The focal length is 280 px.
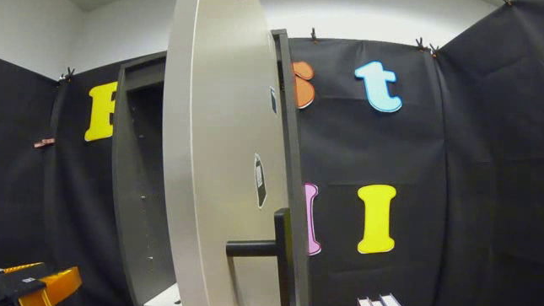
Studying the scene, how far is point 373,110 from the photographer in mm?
1067

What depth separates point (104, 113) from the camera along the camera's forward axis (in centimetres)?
93.4

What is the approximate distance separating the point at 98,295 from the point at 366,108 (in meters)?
1.383

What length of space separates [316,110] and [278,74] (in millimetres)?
608

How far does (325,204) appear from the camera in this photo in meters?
1.000

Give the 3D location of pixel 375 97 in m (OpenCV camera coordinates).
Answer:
(0.437, -0.282, 1.079)

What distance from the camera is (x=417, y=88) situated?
1086mm

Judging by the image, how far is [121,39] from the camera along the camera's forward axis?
984mm

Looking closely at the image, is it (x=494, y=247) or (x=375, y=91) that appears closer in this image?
(x=494, y=247)

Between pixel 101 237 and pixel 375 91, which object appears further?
pixel 375 91

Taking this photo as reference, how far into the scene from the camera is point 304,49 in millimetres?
1124

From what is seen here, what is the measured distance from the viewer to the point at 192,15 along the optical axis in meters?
0.132

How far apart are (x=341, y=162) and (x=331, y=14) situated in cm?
86.3

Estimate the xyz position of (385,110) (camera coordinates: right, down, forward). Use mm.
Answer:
(476, -220, 1065)

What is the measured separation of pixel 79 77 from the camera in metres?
0.906

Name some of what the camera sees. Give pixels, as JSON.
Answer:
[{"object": "cabinet door", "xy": [215, 162]}]

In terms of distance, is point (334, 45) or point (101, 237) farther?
point (334, 45)

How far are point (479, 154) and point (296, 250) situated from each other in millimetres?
867
